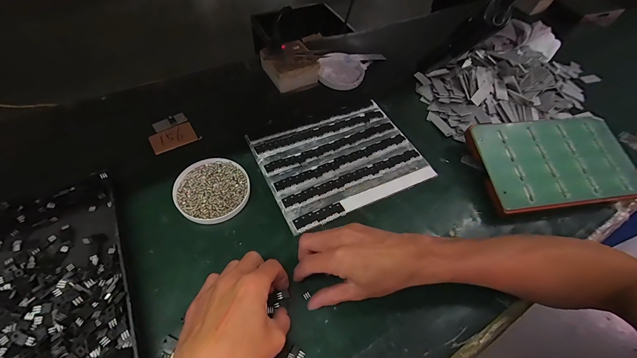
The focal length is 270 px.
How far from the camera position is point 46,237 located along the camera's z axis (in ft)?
1.08

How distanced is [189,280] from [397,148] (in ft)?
1.16

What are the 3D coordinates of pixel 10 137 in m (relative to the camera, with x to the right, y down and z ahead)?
(-0.558, -0.074, 0.493)

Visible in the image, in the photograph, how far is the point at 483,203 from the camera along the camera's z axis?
0.42 metres

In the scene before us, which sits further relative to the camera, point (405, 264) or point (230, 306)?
point (405, 264)

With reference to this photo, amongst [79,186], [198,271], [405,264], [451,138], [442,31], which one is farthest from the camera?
[442,31]

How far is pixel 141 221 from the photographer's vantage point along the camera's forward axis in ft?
1.17

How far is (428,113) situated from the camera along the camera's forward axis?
518 millimetres

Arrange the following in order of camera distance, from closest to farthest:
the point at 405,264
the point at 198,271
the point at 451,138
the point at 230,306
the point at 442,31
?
the point at 230,306 < the point at 405,264 < the point at 198,271 < the point at 451,138 < the point at 442,31

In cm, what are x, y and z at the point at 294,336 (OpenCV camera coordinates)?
(-2.6, 17.0, 29.3)

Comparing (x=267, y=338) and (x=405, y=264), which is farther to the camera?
(x=405, y=264)

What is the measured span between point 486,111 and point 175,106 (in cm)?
59.1

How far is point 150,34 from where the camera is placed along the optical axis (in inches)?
67.60

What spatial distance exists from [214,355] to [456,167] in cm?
41.7

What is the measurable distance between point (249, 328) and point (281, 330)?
3.6 centimetres

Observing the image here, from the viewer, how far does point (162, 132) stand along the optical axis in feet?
1.45

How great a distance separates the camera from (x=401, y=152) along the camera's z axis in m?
0.44

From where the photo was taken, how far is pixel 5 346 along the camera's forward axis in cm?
26.5

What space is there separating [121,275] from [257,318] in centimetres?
17.3

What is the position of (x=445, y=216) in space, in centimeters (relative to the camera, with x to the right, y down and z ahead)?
(18.4, 5.5, 39.5)

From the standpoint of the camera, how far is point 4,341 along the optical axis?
268 millimetres

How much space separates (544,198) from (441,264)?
0.744 feet

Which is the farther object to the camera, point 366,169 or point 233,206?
point 366,169
